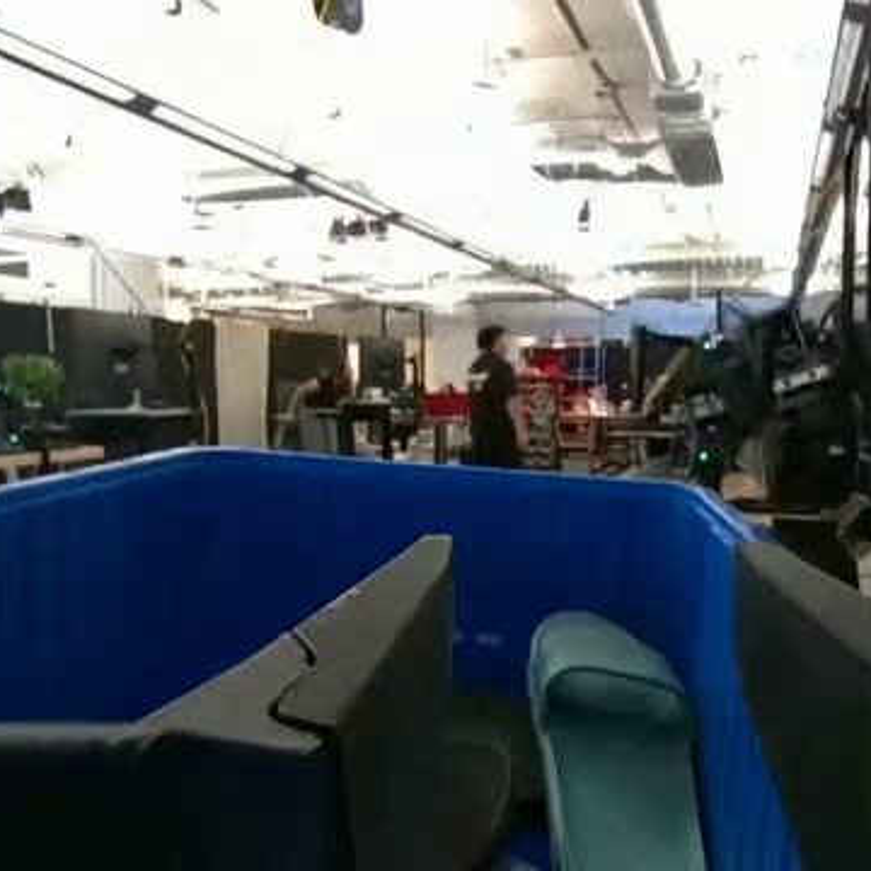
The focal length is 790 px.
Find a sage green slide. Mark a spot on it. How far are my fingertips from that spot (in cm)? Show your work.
Where the fingertips would meet: pixel (608, 580), depth ≈ 11.0 cm
Sage green slide: pixel (608, 693), depth ≈ 48.8 cm
Ahead = object depth − fingertip depth = 48.8 − 11.0 = 37.8 cm
Right of the fingertips ≈ 3.5 cm
Down from the fingertips ≈ 13.7 cm
Straight-line distance = √(ahead² + right² + down²) = √(37.8² + 3.5² + 13.7²) = 40.4 cm
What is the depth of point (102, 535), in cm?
50.8
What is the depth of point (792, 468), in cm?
68.5
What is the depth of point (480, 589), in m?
0.65
